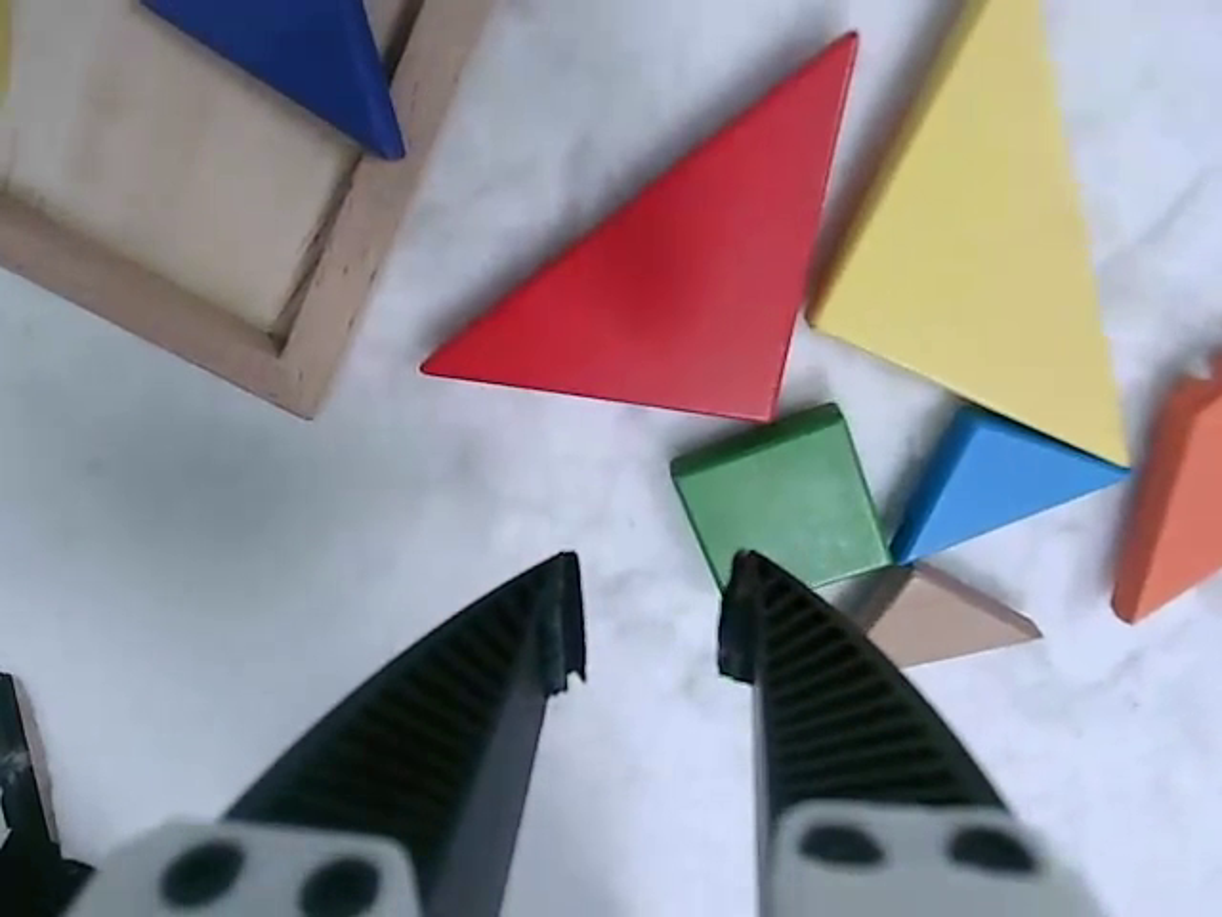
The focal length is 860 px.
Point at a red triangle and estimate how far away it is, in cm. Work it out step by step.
Position in the image: (669, 310)
Opposite edges: (636, 200), (780, 384)
Size in the image = √((780 - 636)² + (384 - 200)²) = 234 px
Real size ≈ 4.2 cm
Distance from the camera = focal length × real size / size in the image = 860 × 4.2 / 234 = 15.4 cm
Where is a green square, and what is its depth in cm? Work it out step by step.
Position in the image: (778, 491)
Opposite edges: (698, 537), (863, 482)
Size in the image = √((863 - 698)² + (537 - 482)²) = 174 px
Real size ≈ 3.4 cm
Distance from the camera = focal length × real size / size in the image = 860 × 3.4 / 174 = 16.8 cm
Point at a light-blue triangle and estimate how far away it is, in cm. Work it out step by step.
Position in the image: (995, 472)
Opposite edges: (968, 406), (1013, 521)
Size in the image = √((1013 - 968)² + (521 - 406)²) = 123 px
Real size ≈ 2.5 cm
Distance from the camera = focal length × real size / size in the image = 860 × 2.5 / 123 = 17.5 cm
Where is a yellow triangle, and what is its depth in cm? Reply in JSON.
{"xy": [961, 281], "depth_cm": 15.2}
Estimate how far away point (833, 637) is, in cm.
10.9
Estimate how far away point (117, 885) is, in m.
0.068
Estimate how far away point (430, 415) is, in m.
0.173
